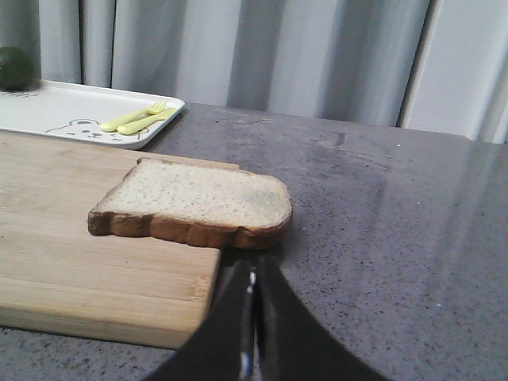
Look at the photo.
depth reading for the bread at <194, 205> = 28.6 cm.
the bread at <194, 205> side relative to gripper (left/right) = Left.
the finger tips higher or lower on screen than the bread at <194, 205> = Lower.
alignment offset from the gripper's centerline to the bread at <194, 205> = 4.6 cm left, then 4.6 cm down.
